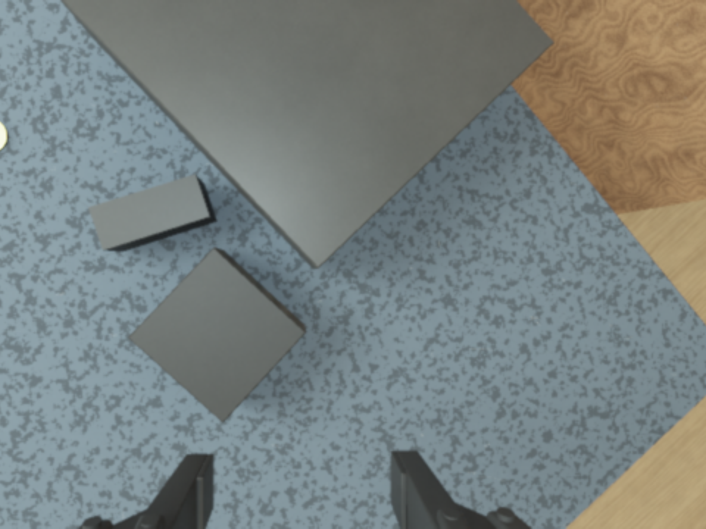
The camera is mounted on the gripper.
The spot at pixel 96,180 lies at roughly 23.1 cm from the camera.
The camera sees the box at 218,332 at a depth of 20.9 cm.
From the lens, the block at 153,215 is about 21.3 cm away.
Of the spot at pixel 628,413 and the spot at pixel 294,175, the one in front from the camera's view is the spot at pixel 294,175.
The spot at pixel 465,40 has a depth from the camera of 21.3 cm.
